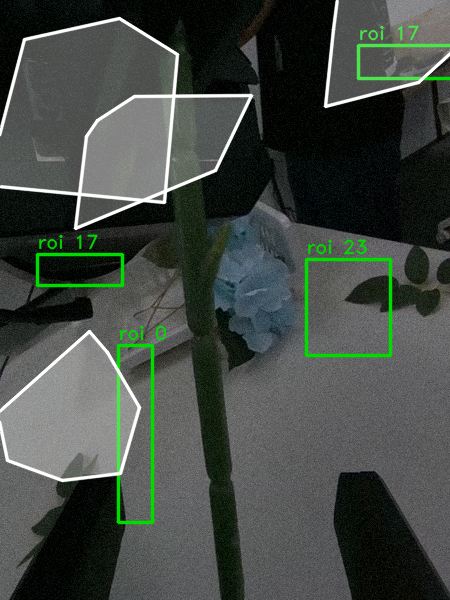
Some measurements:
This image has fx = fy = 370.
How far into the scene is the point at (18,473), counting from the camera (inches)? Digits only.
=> 20
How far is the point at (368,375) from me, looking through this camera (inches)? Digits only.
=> 16
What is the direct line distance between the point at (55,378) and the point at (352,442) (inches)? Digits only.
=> 22
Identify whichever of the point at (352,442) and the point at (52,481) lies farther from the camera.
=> point at (52,481)
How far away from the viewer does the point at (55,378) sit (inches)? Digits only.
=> 27
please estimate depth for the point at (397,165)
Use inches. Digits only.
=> 33
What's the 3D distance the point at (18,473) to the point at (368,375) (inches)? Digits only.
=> 19
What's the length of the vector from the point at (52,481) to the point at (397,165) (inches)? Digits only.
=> 35
